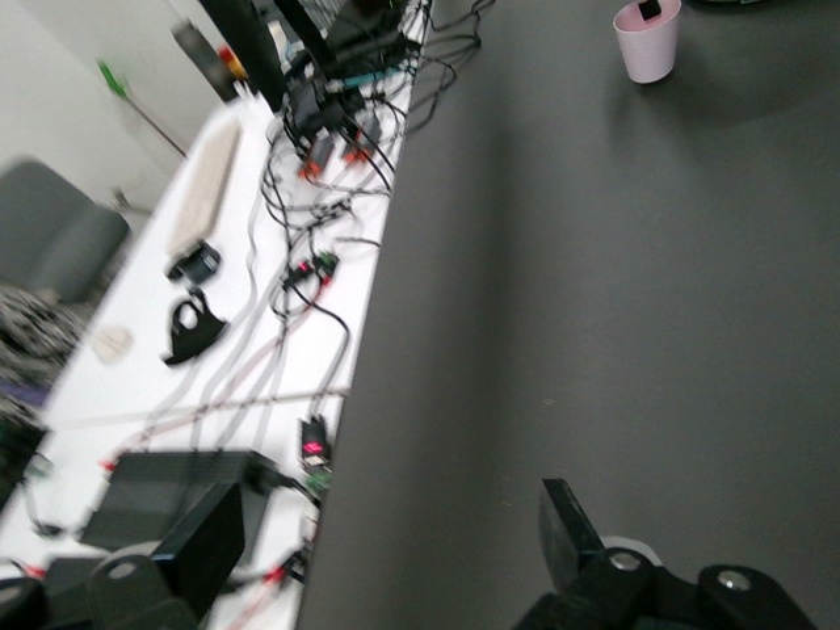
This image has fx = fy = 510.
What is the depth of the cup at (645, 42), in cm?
63.3
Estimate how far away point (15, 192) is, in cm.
169.4
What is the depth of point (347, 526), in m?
0.53
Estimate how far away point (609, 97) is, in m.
0.72
